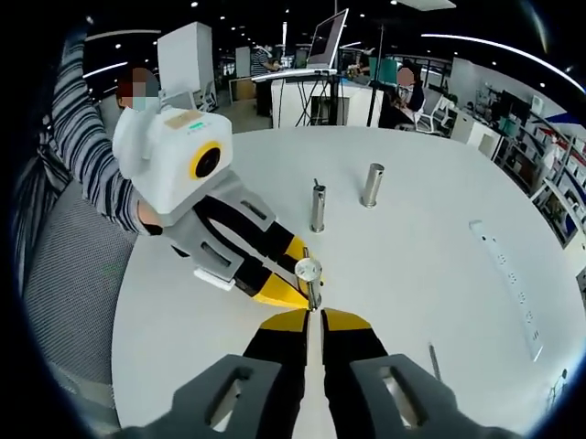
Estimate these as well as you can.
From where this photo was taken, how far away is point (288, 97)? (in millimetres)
1640 mm

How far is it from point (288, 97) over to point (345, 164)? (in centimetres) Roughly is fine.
174 cm

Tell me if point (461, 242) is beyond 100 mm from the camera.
yep

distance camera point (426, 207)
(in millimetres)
283 mm

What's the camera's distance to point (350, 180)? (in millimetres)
324 mm

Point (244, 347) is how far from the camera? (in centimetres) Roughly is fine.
14 cm

